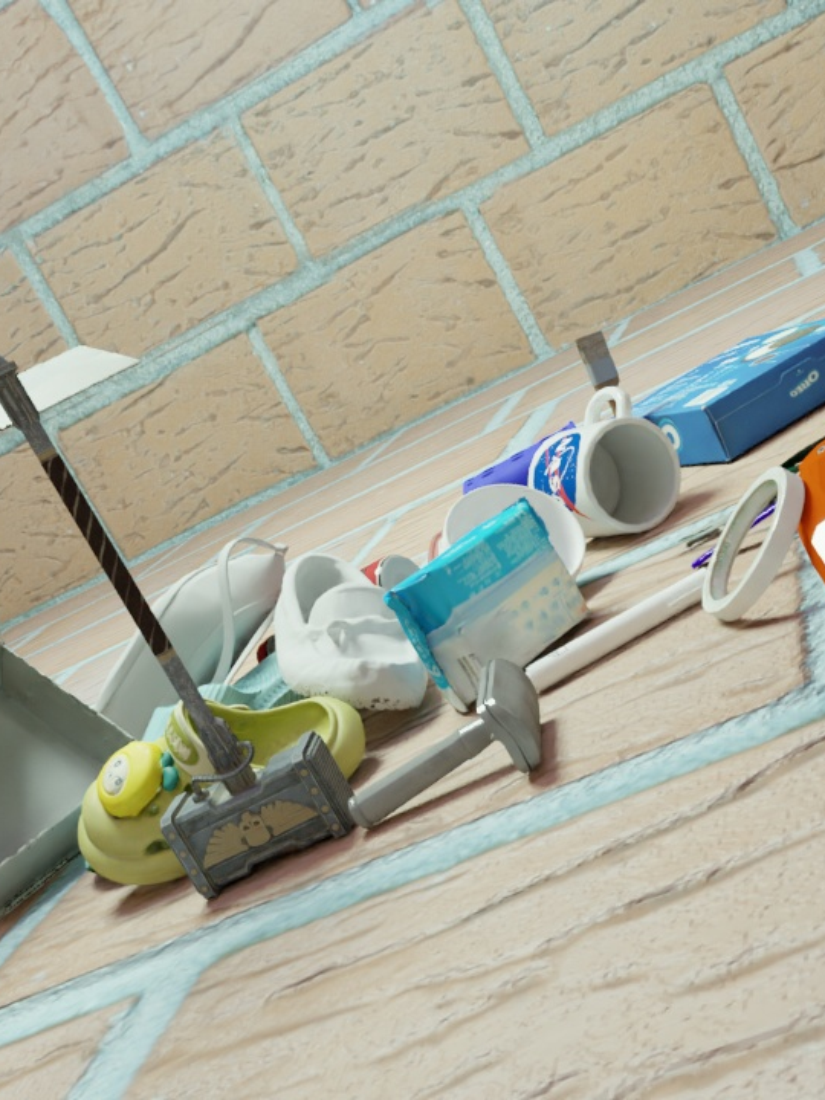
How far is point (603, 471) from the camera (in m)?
1.088
